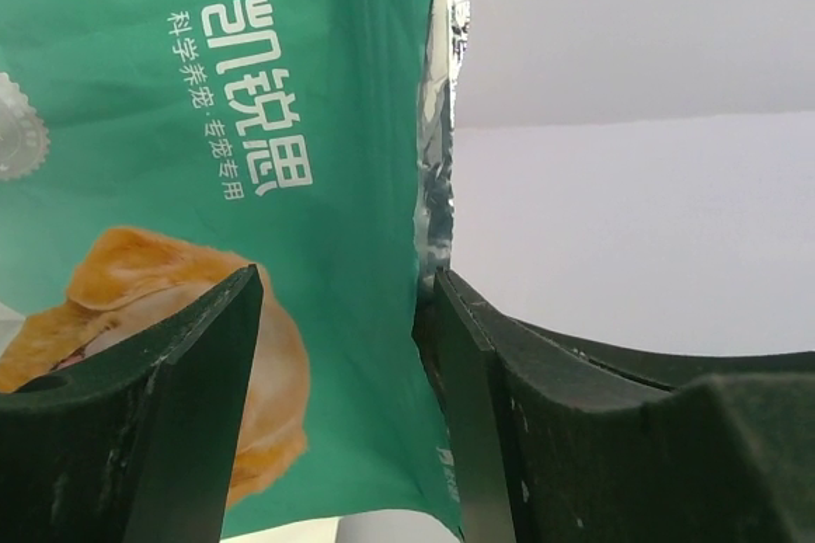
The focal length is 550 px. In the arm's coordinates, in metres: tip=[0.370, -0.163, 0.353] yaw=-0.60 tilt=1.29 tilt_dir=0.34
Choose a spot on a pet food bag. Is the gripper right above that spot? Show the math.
Pet food bag: pixel (159, 115)
Spot straight below the gripper: (89, 267)
Offset right in the picture: about -0.009 m (as if seen from straight overhead; perspective puts the point's pixel right of the landing spot)
Offset up in the picture: about 0.049 m
Picture right, in the arm's axes = (cos(yaw), sin(yaw)) = (cos(-0.60), sin(-0.60)) = (0.825, -0.565)
Picture up, in the arm's axes = (-sin(yaw), cos(yaw)) = (0.565, 0.825)
Move = offset right * picture right + offset up * picture up = -0.009 * (0.825, -0.565) + 0.049 * (0.565, 0.825) = (0.020, 0.046) m
New position = tip + move = (0.370, -0.163) + (0.020, 0.046) = (0.390, -0.117) m
Distance to move = sqrt(0.020^2 + 0.046^2) = 0.050 m
Lined up (within 0.02 m)? 0.050 >= 0.02, so no
